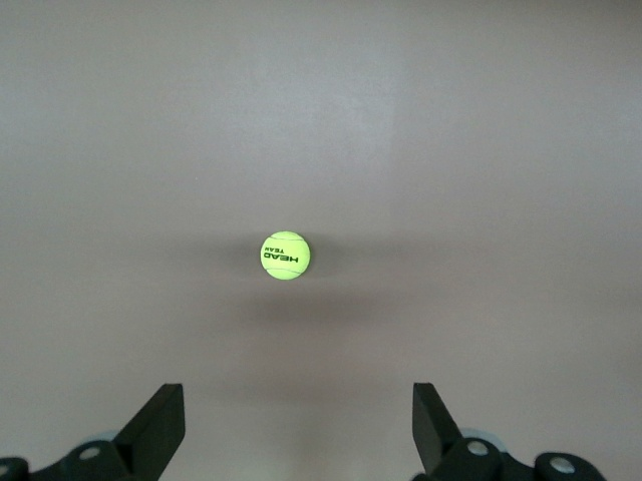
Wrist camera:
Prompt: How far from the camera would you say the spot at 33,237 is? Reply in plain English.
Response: The spot at 33,237 appears at a camera distance of 52.4 cm.

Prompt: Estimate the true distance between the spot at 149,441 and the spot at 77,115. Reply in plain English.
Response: The spot at 149,441 and the spot at 77,115 sit about 49.9 cm from each other.

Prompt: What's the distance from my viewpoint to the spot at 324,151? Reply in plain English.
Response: The camera depth at the spot at 324,151 is 49.9 cm.

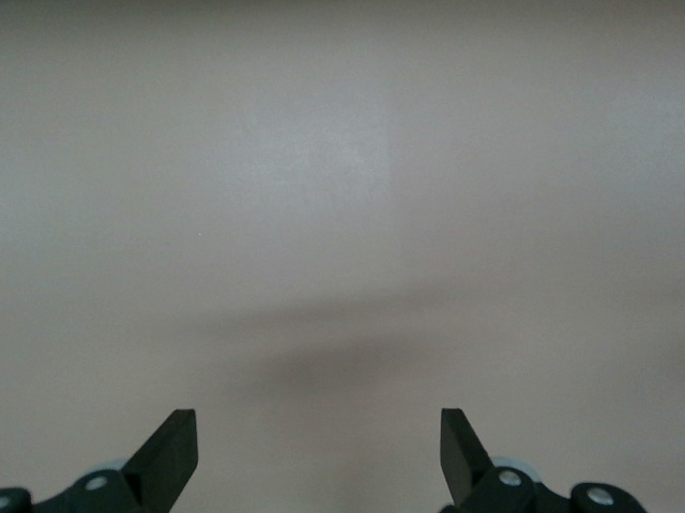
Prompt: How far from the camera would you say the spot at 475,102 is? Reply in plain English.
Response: The spot at 475,102 appears at a camera distance of 56.7 cm.

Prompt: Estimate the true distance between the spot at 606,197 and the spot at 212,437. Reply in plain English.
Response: The spot at 606,197 and the spot at 212,437 sit about 67.4 cm from each other.

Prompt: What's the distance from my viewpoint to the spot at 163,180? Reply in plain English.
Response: The camera depth at the spot at 163,180 is 56.2 cm.

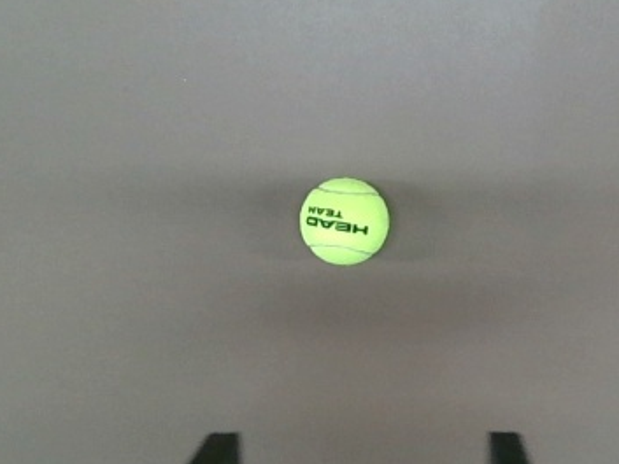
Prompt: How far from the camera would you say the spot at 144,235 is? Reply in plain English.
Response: The spot at 144,235 appears at a camera distance of 53.4 cm.

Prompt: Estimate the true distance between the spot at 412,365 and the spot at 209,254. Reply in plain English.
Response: The spot at 412,365 and the spot at 209,254 sit about 18.0 cm from each other.

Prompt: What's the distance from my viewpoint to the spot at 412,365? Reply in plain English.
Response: The camera depth at the spot at 412,365 is 53.7 cm.

